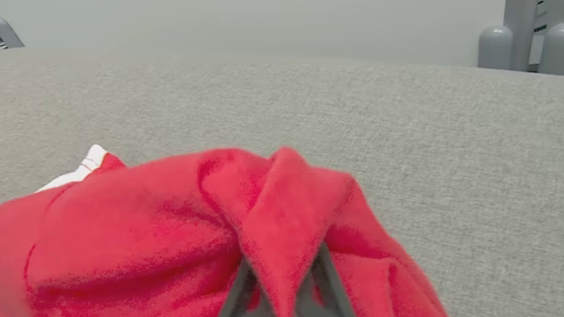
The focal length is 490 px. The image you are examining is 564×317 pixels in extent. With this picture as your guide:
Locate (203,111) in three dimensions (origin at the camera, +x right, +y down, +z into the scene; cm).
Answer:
(-6.1, -3.5, 37.5)

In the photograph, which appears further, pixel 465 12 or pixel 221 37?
pixel 221 37

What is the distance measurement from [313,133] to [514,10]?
398 mm

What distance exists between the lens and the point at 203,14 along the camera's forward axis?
0.79 metres

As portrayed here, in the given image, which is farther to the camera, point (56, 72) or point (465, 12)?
point (465, 12)

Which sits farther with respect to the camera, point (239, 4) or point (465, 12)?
point (239, 4)

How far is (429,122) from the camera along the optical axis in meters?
0.31

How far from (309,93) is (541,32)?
38.6 centimetres

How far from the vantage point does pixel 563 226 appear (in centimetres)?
23.3

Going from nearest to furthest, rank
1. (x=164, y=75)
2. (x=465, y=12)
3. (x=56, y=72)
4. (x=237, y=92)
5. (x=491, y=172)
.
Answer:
(x=491, y=172) < (x=237, y=92) < (x=164, y=75) < (x=56, y=72) < (x=465, y=12)

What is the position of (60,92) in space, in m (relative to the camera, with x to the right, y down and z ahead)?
(-0.207, -0.061, 0.455)

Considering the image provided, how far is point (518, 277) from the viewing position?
21.7cm

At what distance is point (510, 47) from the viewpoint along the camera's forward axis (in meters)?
0.61

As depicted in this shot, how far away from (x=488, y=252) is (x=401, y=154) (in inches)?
3.35

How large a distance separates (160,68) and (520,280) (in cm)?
35.6

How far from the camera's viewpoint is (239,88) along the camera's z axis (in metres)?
0.39

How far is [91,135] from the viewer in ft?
1.25

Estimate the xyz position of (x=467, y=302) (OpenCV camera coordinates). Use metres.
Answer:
(0.083, 0.065, 0.212)

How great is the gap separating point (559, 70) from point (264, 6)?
0.41m

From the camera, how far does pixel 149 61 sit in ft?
1.56

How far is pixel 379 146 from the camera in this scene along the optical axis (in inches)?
11.95

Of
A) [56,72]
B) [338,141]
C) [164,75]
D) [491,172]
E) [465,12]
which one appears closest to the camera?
[491,172]

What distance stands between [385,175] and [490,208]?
0.06 m
